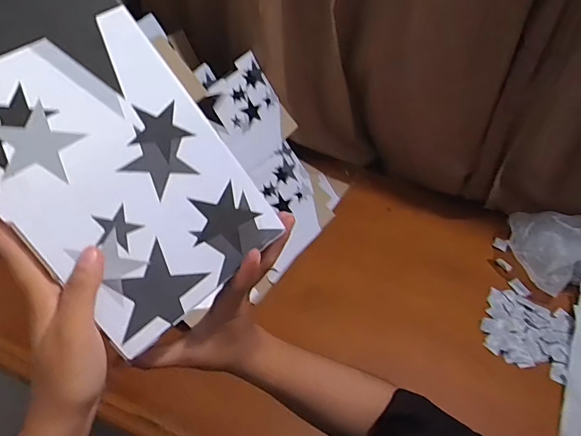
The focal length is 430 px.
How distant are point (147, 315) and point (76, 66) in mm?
176

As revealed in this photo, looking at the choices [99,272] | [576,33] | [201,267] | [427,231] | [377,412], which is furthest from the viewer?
[427,231]

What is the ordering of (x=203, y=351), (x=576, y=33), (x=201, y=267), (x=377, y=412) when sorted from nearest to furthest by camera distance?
(x=201, y=267)
(x=203, y=351)
(x=377, y=412)
(x=576, y=33)

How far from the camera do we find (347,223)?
0.97 meters

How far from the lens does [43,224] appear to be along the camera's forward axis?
0.27 m

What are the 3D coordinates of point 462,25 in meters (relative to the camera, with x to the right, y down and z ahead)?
(0.303, -0.339, 0.736)

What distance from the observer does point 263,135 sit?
3.106ft

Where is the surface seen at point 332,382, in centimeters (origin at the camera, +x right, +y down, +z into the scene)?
(4.2, 16.1, 42.1)

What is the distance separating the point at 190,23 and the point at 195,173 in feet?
2.76

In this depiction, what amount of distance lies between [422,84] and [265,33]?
0.35m

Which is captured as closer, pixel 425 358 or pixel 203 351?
pixel 203 351

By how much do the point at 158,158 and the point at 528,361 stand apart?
719 millimetres

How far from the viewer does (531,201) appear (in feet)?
2.89

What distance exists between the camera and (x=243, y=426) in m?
0.67

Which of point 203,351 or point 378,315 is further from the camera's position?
point 378,315

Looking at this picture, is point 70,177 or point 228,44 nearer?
point 70,177

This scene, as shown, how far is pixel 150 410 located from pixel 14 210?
0.49m

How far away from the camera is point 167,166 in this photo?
308 millimetres

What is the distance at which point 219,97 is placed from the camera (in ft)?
2.84

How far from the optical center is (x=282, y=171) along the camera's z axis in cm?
96.3

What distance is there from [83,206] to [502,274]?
32.85 inches

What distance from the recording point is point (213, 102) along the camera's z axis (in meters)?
0.86

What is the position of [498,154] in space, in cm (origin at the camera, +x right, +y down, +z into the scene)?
(41.9, -12.8, 84.4)
